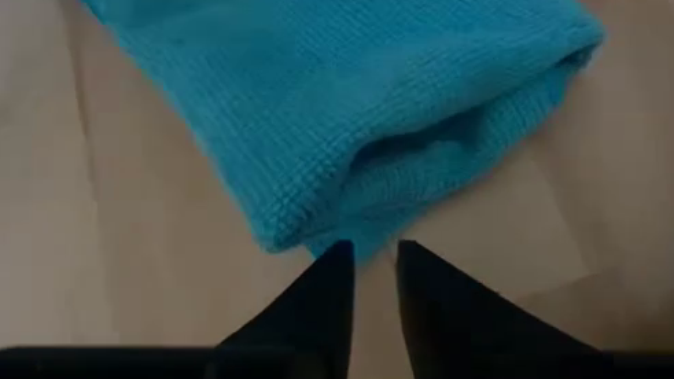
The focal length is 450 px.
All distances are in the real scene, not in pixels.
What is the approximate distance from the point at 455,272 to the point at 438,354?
0.017 m

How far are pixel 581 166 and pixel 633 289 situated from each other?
0.034 metres

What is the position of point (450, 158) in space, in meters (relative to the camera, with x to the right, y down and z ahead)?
(0.030, -0.008, 0.117)

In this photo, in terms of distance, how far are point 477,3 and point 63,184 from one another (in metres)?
0.146

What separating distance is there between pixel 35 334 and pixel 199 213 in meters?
0.067

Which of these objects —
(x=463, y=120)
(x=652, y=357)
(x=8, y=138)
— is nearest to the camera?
(x=652, y=357)

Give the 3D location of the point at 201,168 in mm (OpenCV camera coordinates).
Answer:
(-44, -7, 146)

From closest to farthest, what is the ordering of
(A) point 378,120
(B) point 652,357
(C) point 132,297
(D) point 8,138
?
(B) point 652,357 < (A) point 378,120 < (C) point 132,297 < (D) point 8,138

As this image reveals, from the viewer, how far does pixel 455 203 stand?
0.126 meters

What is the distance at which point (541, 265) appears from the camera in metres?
0.118

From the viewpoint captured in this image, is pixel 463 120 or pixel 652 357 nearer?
pixel 652 357

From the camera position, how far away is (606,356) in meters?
0.036

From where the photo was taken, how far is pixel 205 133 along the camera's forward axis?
0.351 ft

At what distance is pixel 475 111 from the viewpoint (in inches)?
4.48

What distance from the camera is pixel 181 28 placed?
129mm

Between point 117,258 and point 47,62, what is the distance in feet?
0.282

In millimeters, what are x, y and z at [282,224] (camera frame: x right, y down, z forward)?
(-11, 7, 93)

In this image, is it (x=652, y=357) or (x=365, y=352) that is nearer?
(x=652, y=357)

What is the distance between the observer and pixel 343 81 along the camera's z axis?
0.107 metres

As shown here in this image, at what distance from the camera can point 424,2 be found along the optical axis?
0.391 feet

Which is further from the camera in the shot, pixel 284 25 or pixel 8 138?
pixel 8 138

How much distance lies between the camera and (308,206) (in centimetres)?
9.4

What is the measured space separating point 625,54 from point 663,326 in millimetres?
75
